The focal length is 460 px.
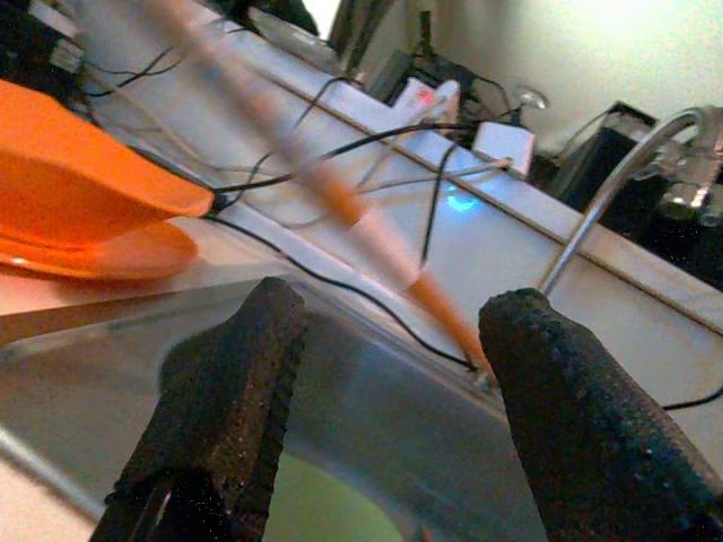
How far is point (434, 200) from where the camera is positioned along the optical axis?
1.621 ft

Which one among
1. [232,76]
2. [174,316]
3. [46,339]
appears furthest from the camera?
[174,316]

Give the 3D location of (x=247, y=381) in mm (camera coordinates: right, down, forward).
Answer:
(-17, 17, 67)

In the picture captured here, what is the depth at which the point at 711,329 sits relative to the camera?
52.0 cm

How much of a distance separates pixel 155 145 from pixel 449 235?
420 mm

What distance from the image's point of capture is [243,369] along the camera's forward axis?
0.068 m

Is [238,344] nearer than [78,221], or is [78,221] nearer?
[238,344]

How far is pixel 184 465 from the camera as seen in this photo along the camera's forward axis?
5.6cm

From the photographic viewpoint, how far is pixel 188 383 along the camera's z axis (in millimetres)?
69

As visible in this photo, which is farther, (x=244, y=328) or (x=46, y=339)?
(x=46, y=339)

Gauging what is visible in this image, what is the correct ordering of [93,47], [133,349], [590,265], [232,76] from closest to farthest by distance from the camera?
[232,76] < [133,349] < [590,265] < [93,47]

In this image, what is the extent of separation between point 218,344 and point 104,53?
73.5 cm

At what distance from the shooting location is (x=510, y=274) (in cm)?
55.2

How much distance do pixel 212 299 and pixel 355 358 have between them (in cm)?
19.6

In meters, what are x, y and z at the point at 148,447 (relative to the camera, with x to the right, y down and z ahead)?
(-0.029, 0.025, 0.061)

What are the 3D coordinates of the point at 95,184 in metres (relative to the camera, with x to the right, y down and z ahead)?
(-0.118, -0.036, 0.199)

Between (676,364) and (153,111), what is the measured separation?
75.2 centimetres

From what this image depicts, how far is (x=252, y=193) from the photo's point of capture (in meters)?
0.601

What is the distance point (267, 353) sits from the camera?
0.241 feet

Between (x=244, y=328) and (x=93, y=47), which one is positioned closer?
(x=244, y=328)

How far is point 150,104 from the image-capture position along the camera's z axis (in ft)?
2.067

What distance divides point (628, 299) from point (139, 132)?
0.677 m
